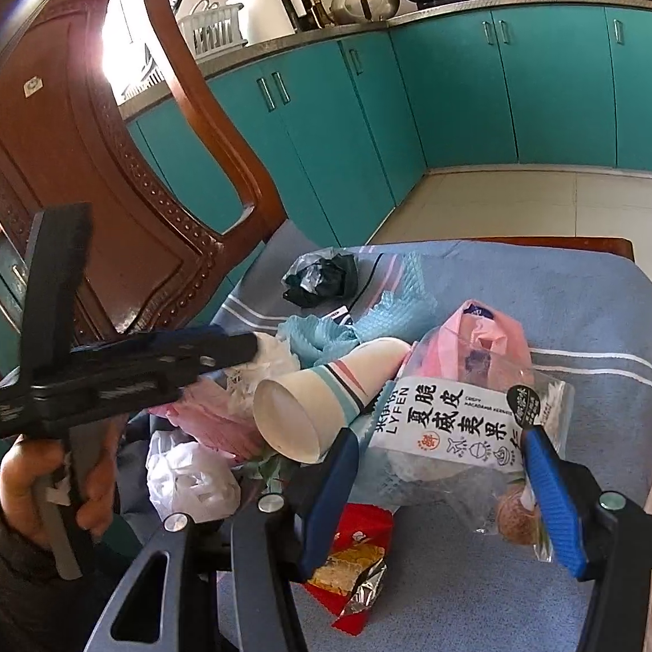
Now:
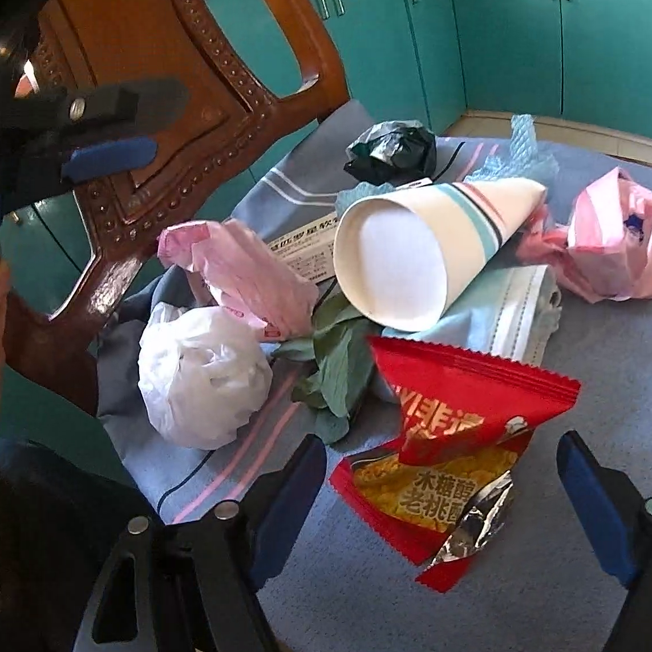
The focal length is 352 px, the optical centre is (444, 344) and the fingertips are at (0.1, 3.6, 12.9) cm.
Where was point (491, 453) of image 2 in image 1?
[367, 548]
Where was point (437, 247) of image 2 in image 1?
[308, 419]
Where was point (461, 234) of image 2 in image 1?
[326, 406]
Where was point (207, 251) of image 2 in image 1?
[180, 415]
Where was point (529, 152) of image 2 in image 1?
[414, 288]
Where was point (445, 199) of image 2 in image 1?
[316, 379]
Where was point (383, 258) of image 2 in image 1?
[283, 420]
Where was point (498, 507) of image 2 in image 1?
[380, 579]
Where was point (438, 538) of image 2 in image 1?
[344, 600]
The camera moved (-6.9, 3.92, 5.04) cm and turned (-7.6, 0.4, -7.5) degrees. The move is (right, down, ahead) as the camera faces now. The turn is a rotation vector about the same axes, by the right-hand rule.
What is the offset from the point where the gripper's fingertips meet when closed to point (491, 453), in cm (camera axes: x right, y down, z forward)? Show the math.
In image 1: (367, 548)
Lens distortion: too large to triangulate
Depth: about 11.8 cm
Right of the camera = (x - centre x) * depth / focal length = (491 - 444) * 11.8 / 352 = 1.6 cm
Down from the camera = (y - centre y) * depth / focal length = (453 - 344) * 11.8 / 352 = 3.7 cm
Offset = (right, down, depth) - fingertips = (1.6, 3.7, 11.8) - (0.1, 3.6, 12.9) = (1.5, 0.1, -1.1) cm
Between the fingers? yes
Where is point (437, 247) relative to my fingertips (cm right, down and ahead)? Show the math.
In image 1: (308, 419)
Lens distortion: too large to triangulate
Depth: about 11.3 cm
Right of the camera = (x - centre x) * depth / focal length = (437 - 444) * 11.3 / 352 = -0.2 cm
Down from the camera = (y - centre y) * depth / focal length = (247 - 344) * 11.3 / 352 = -3.1 cm
Offset = (right, down, depth) - fingertips = (-0.2, -3.1, 11.3) - (0.1, 3.6, 12.9) = (-0.3, -6.7, -1.6) cm
Between the fingers? no
